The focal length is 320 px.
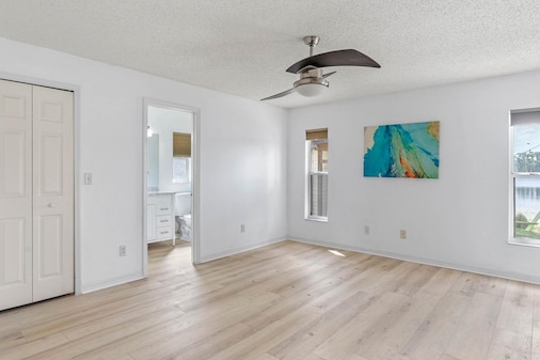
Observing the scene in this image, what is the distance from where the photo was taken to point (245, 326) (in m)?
2.73

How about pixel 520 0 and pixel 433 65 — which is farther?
pixel 433 65

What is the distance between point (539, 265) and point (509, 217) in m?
0.60

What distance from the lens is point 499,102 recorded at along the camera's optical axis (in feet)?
13.3

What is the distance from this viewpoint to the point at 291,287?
11.9 feet

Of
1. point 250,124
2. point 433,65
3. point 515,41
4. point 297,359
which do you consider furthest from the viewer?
point 250,124

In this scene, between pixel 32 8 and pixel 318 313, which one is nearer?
pixel 32 8

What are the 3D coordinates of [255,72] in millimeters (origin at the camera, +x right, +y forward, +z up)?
(-180, 3807, 1298)

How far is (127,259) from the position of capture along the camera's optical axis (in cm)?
371

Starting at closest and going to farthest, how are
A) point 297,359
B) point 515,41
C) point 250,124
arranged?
point 297,359 → point 515,41 → point 250,124

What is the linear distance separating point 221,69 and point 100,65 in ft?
4.41

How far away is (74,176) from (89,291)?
4.05ft

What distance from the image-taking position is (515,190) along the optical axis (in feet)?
13.5

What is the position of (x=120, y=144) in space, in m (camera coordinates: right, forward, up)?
(-1.75, 3.62, 0.41)

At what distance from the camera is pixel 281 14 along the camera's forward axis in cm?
241

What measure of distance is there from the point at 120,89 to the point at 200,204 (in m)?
1.85

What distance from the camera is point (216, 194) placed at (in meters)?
4.82

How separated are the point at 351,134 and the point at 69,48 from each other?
13.3ft

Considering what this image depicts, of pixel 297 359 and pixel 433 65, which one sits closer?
pixel 297 359

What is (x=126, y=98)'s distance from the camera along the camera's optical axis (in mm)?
3682

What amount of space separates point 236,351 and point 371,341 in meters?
1.05

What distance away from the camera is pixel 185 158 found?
6657 millimetres

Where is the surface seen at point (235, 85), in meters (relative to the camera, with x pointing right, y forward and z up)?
(-0.50, 4.45, 1.32)
